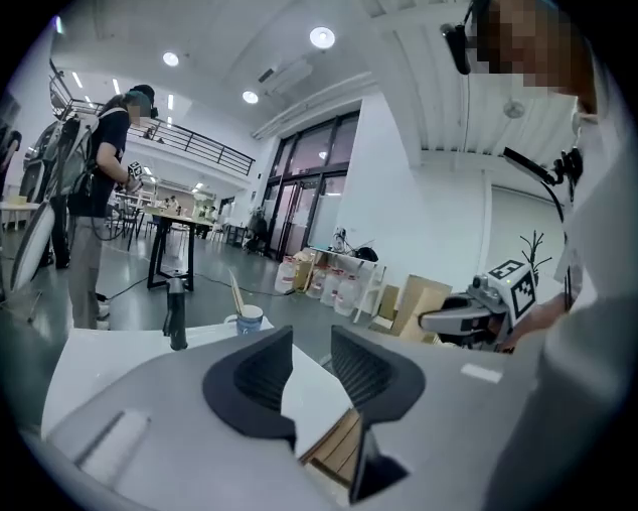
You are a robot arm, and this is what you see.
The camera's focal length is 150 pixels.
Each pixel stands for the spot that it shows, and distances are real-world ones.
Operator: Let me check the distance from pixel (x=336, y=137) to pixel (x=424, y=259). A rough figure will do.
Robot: roughly 3.79 meters
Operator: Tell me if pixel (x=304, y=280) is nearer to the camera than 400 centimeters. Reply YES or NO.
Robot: YES
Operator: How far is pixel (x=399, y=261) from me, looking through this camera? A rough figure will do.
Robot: roughly 2.14 meters
